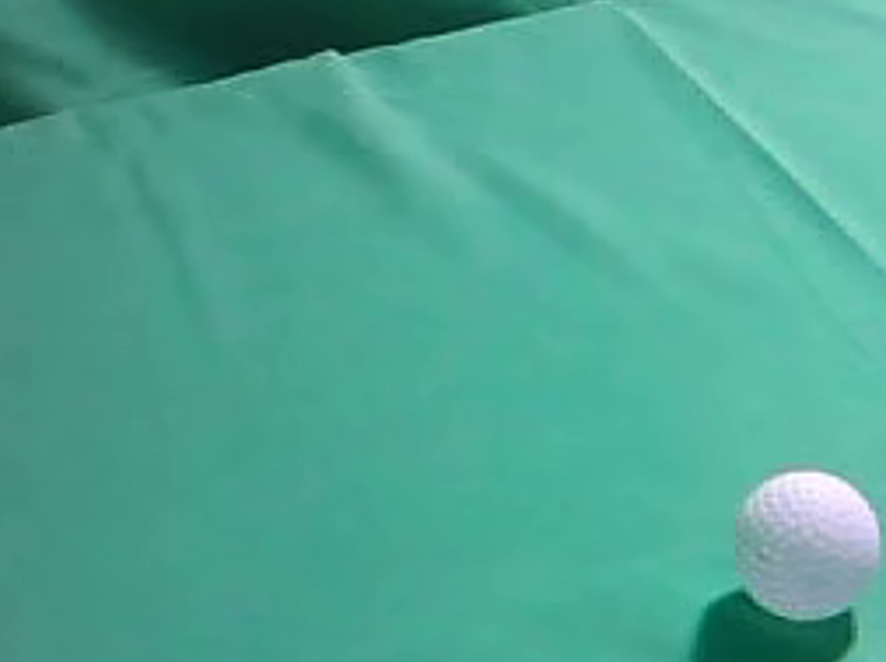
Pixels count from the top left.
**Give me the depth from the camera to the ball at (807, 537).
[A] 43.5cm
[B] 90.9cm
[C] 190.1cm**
[A]

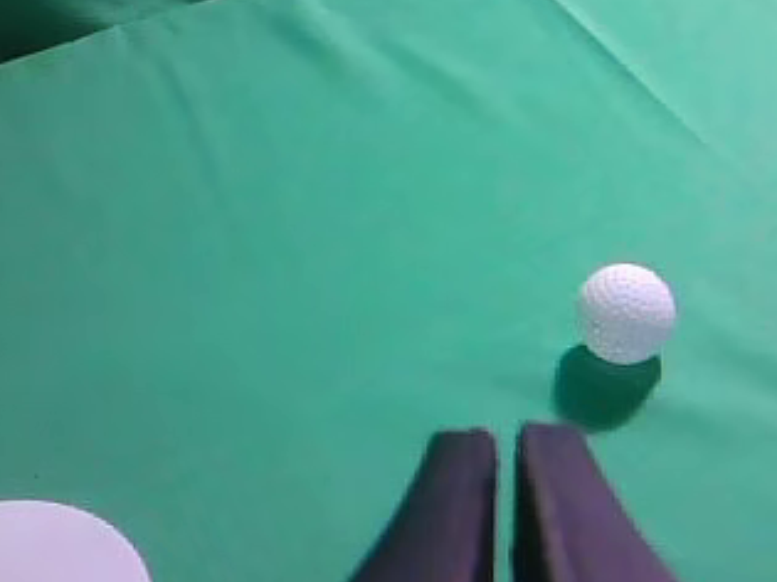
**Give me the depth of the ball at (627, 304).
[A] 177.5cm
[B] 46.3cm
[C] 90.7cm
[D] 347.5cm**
[B]

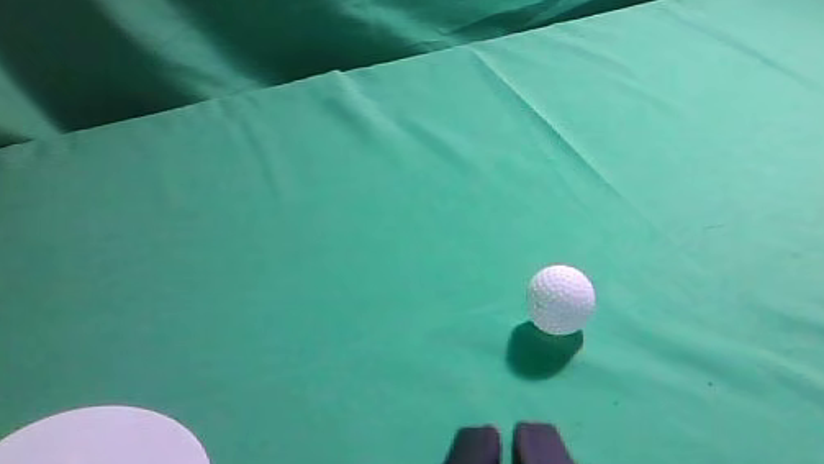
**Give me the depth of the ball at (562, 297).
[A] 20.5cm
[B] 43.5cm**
[B]

